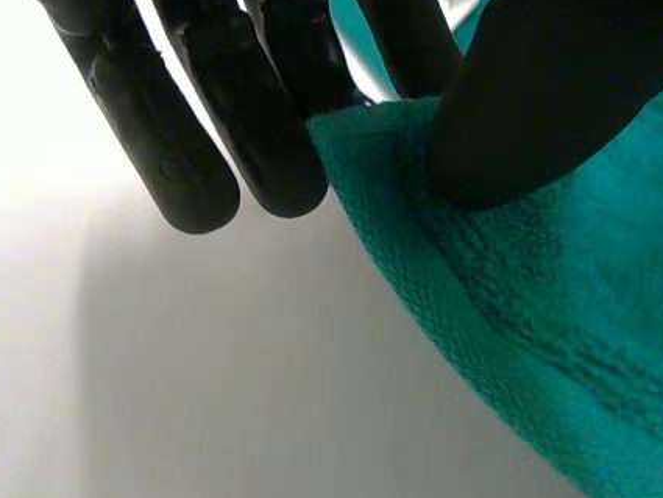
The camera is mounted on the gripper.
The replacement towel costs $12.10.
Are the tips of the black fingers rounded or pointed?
Rounded
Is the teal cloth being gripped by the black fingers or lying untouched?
The teal cloth is being gripped by the black fingers.
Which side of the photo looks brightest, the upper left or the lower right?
The upper left looks brightest.
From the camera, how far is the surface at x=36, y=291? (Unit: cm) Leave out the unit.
22.3
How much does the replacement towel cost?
The replacement towel costs $12.10.
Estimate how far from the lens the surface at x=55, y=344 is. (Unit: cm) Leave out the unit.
21.0
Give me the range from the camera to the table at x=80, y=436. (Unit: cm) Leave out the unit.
19.1
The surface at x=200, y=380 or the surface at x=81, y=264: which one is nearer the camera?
surface at x=200, y=380
